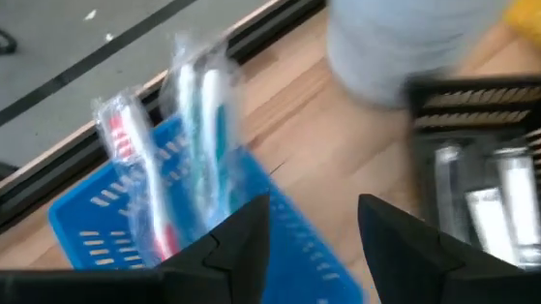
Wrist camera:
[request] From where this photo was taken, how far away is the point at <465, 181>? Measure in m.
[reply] I'd say 0.20 meters.
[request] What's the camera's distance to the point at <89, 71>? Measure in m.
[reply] It's about 1.36 meters away.
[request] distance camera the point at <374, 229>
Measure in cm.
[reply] I'd say 9 centimeters.
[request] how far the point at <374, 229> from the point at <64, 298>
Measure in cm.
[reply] The distance is about 7 centimeters.
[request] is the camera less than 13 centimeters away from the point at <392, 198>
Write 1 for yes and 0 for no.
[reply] 0
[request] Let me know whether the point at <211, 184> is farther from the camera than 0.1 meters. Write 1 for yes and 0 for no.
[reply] 1
